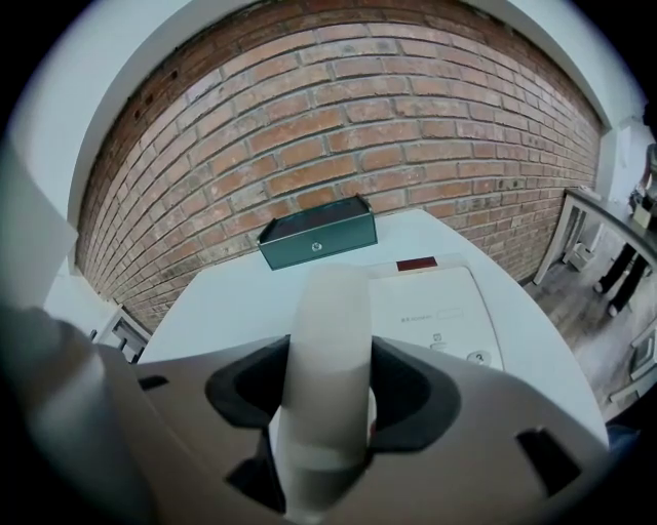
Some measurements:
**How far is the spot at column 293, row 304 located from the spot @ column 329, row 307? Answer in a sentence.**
The spot @ column 329, row 307 lies at a distance from the spot at column 293, row 304 of about 0.156 meters.

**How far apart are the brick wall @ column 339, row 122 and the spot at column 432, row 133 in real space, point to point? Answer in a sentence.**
The spot at column 432, row 133 lies at a distance from the brick wall @ column 339, row 122 of about 0.249 meters.

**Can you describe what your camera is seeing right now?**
I see a fisheye view of a white table against a wall, with a dark green box and a flat white case on it, my gripper in the foreground and someone's legs off to the right.

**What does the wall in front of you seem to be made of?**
It seems to be made of reddish brick with pale mortar.

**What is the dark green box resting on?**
The dark green box is on the white table.

